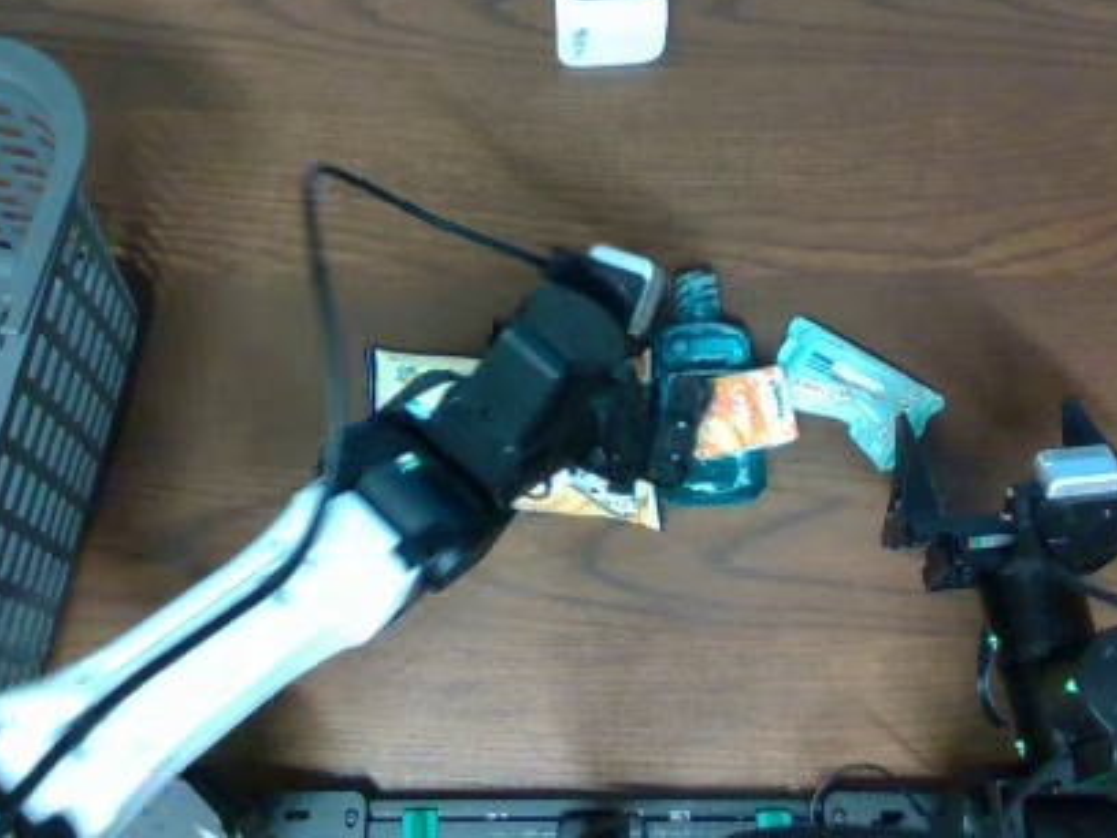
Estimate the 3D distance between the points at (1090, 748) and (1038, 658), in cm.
7.8
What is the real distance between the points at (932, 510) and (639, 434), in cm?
17.0
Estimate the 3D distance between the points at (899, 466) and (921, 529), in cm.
6.5
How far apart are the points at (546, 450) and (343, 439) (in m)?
0.11
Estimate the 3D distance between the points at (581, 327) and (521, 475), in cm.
8.7
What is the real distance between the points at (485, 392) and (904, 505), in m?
0.27
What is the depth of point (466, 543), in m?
0.58
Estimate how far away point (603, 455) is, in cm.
71.8
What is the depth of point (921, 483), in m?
0.71
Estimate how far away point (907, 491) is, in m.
0.71
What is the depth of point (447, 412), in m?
0.61
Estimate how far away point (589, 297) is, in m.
0.63
